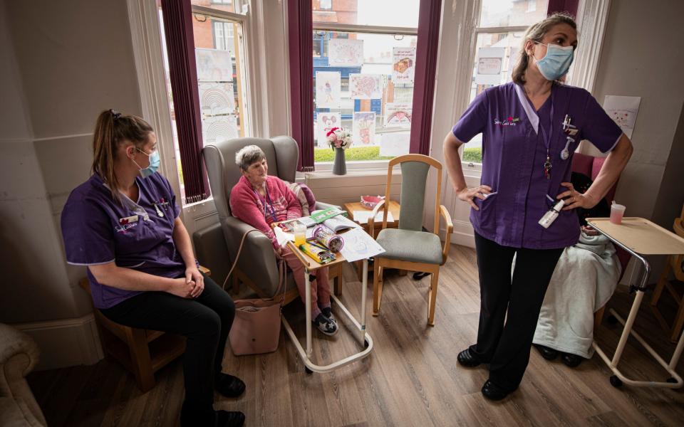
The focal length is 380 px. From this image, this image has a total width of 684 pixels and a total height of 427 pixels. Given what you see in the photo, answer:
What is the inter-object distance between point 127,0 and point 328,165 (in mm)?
1933

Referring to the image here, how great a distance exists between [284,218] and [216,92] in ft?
3.69

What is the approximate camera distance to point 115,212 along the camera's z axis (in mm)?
1467

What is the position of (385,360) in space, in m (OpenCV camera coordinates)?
(0.25, 0.83, 2.11)

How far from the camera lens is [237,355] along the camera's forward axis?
83.9 inches

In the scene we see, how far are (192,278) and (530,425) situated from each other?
1.68 meters

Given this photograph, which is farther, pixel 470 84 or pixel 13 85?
pixel 470 84

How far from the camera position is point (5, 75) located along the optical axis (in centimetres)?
164

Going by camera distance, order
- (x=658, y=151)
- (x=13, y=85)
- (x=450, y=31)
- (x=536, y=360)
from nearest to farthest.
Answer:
(x=13, y=85)
(x=536, y=360)
(x=658, y=151)
(x=450, y=31)

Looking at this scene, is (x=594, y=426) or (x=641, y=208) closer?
(x=594, y=426)

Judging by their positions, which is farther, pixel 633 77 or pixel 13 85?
pixel 633 77

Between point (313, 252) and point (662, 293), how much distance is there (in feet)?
9.04

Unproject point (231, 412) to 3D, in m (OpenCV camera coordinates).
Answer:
(-0.50, 0.90, 1.69)

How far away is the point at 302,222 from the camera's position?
82.6 inches

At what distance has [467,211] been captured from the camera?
3473mm

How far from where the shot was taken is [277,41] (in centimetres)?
291

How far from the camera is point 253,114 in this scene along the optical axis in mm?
3037

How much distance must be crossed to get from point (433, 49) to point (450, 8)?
12.7 inches

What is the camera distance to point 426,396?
1867mm

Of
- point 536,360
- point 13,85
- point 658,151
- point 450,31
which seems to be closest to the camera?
point 13,85

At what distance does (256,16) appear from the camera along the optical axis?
284 centimetres

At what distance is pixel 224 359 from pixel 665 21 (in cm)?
348

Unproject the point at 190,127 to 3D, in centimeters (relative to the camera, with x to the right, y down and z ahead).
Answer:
(-100, -57, 248)
